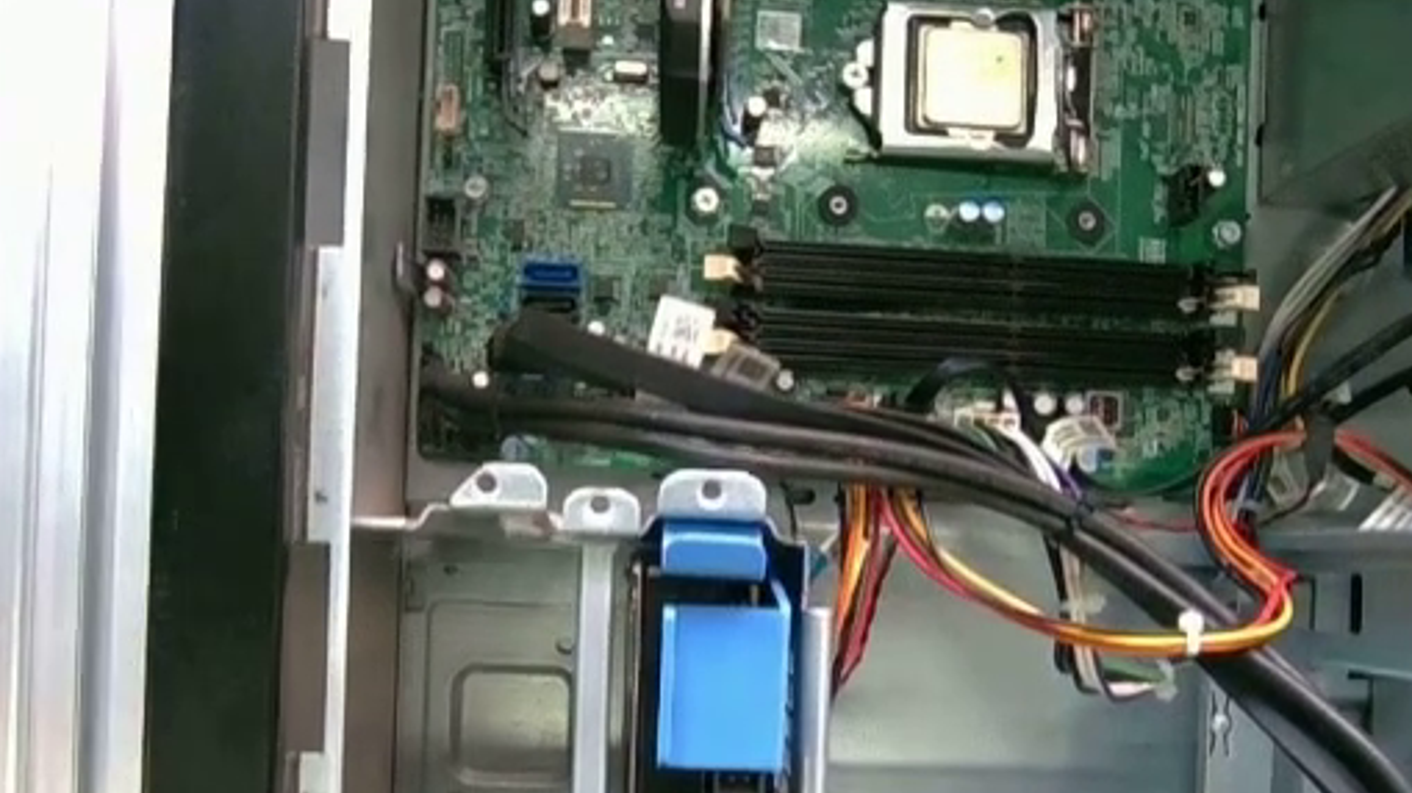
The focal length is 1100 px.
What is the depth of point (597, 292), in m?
0.315
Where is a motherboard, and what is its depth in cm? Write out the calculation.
Pixel: (900, 126)
Edges: (425, 148), (1246, 182)
Size in the image = sqrt((1246 - 425)**2 + (182 - 148)**2) = 822 px
Real size ~ 24.4 cm
Distance = focal length * real size / size in the image = 1100 * 24.4 / 822 = 32.7 cm
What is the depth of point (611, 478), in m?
0.318
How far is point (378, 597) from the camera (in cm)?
29.2
